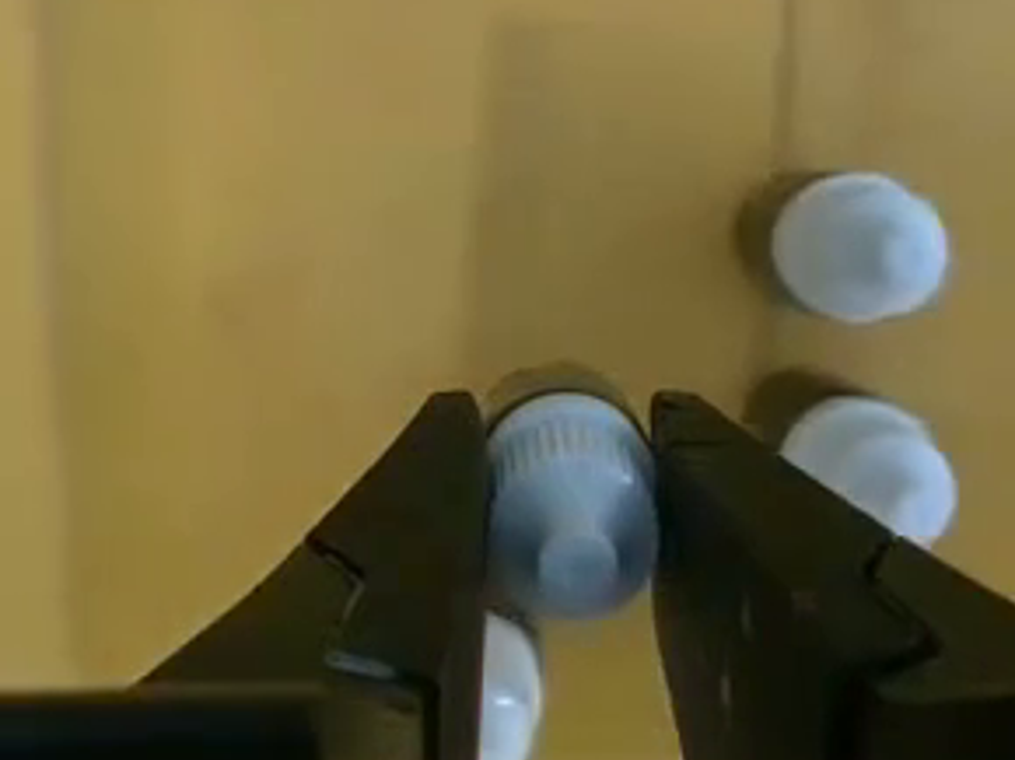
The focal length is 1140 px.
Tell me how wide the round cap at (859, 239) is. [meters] 0.021 meters.
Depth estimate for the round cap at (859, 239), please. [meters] 0.126 meters.
